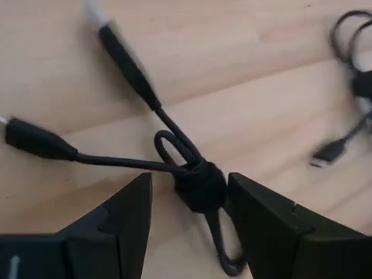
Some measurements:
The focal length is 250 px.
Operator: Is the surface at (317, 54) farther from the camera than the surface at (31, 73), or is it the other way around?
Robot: the surface at (317, 54)
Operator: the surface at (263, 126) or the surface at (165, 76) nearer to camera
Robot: the surface at (165, 76)
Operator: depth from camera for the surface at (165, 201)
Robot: 117 mm
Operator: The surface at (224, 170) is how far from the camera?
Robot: 134 mm
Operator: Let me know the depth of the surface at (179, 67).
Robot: 129 mm
